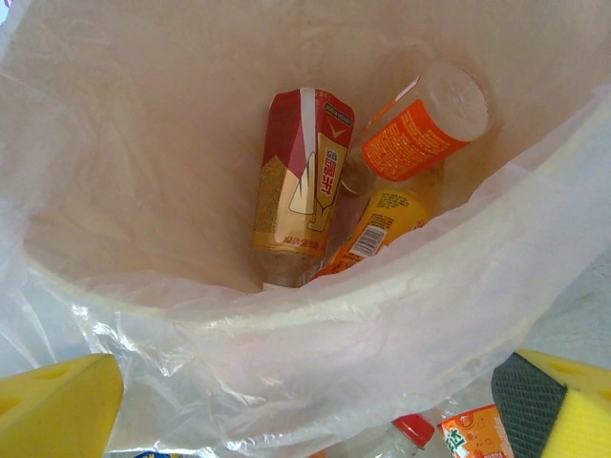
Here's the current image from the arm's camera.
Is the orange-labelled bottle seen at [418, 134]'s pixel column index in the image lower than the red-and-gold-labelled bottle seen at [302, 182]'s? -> no
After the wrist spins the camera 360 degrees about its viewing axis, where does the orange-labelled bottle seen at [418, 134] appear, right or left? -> right
